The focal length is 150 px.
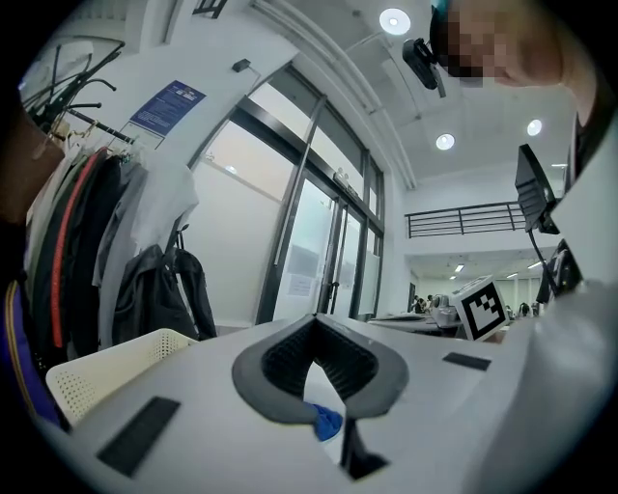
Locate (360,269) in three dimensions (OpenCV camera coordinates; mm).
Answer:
(844, 440, 2406)

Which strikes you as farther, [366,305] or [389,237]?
[389,237]

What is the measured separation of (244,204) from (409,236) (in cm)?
435.7

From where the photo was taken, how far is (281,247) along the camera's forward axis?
52.63 inches

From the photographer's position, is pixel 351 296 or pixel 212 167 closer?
pixel 212 167

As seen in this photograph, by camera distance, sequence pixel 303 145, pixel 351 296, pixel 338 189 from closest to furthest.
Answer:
pixel 303 145
pixel 338 189
pixel 351 296

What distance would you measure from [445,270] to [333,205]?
5.151m

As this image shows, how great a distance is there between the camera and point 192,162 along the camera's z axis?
80.8cm

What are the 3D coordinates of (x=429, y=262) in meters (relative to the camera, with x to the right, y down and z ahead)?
(3.850, 0.619, 3.996)

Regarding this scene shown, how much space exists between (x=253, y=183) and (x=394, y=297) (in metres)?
3.509

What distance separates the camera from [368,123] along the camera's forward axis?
256.8cm

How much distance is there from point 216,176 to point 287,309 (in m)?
1.394

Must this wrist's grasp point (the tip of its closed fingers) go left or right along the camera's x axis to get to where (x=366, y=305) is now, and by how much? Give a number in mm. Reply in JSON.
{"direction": "right", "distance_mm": 1071}

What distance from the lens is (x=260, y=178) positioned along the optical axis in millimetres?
1304

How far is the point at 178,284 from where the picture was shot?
47.4cm

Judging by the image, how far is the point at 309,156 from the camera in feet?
5.329

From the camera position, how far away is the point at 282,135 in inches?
53.22

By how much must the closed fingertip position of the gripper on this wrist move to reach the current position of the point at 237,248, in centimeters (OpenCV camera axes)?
(-61.8, -1.7, 101.4)

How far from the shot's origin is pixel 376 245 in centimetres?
314.6

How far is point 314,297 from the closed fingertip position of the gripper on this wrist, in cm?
167.2

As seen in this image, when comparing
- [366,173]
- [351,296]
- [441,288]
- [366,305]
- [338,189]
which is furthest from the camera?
[441,288]

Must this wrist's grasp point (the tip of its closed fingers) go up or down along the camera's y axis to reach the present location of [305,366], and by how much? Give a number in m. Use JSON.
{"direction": "down", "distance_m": 0.033}

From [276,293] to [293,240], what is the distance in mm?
555

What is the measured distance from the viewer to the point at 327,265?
5.979ft

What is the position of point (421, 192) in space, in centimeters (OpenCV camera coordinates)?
(352.1, -165.4, 388.1)

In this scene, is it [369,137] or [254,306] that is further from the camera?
[369,137]

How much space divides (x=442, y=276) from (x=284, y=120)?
6601 mm
